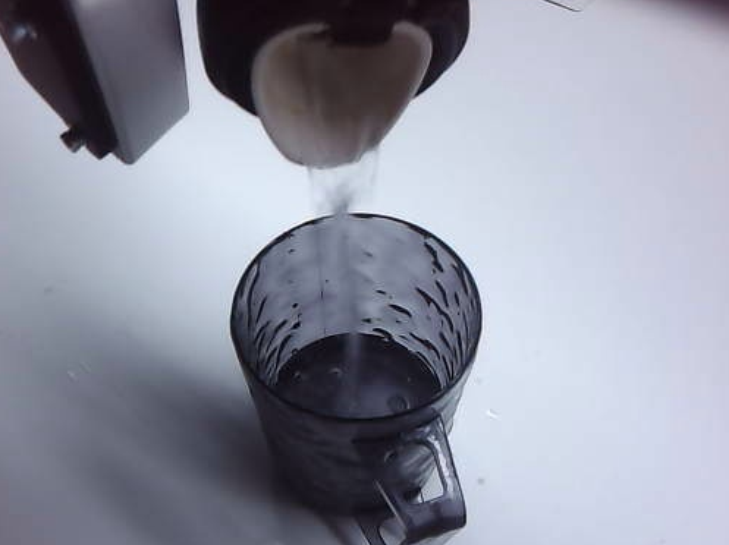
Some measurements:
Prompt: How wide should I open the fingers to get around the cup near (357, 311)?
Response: 6 cm.

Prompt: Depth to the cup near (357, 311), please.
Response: 27 cm.

